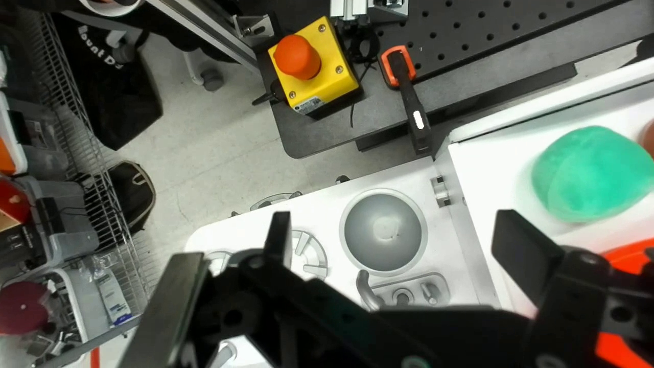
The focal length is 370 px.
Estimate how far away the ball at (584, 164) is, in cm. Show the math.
Real span ≈ 5.9 cm
Endpoints: (563, 135), (620, 213)
Span in pixels = sqrt((620 - 563)^2 + (213 - 135)^2) = 97 px
Distance from the camera = focal length * real span / span in pixels = 370 * 5.9 / 97 = 22.5 cm
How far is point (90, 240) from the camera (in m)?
1.272
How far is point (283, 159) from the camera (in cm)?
124.7
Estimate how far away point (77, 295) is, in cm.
115.0
